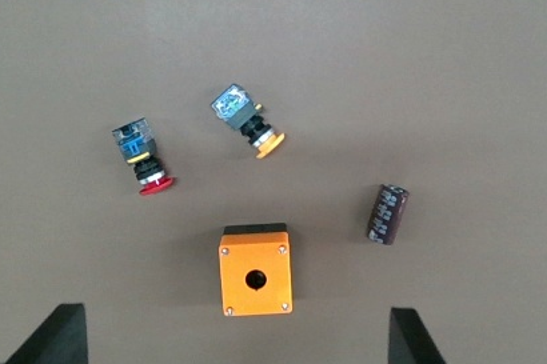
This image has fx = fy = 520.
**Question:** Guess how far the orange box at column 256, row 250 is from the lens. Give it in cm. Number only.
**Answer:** 52.8

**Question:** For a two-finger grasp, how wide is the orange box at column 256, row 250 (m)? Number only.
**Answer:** 0.071

